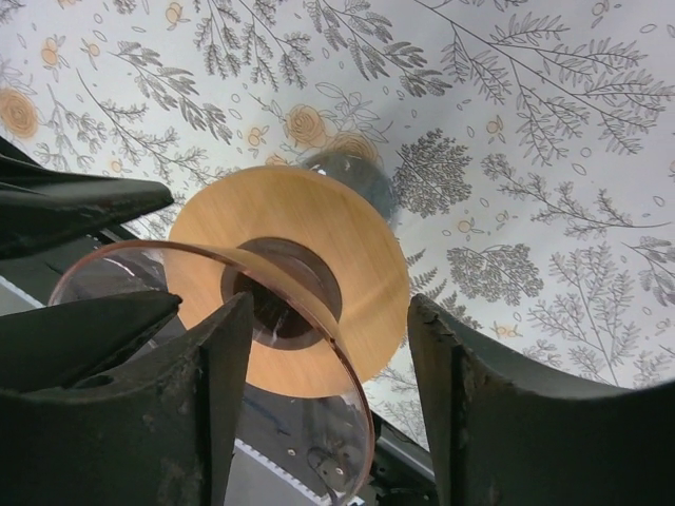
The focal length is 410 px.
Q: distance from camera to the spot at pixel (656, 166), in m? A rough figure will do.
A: It's about 0.26 meters away.
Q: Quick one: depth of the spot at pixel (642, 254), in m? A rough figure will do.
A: It's about 0.29 meters away.
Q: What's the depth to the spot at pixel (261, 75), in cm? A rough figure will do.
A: Around 29 centimeters.
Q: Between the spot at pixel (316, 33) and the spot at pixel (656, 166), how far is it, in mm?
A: That's roughly 237 millimeters.
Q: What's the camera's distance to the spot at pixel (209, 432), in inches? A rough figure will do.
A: About 4 inches from the camera.
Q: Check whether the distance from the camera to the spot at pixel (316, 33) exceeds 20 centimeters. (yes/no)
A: yes
